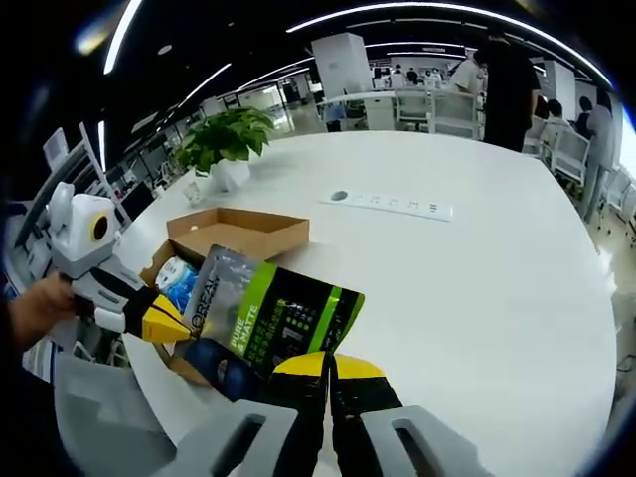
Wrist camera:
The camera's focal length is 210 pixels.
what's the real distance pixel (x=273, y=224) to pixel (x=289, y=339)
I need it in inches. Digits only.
11.9
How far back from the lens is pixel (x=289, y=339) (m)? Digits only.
0.130
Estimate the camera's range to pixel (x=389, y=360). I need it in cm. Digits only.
21.5
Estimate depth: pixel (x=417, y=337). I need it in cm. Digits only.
22.3
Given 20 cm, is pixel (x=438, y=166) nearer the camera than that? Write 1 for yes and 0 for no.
0
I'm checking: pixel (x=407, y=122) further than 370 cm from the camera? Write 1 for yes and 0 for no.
0
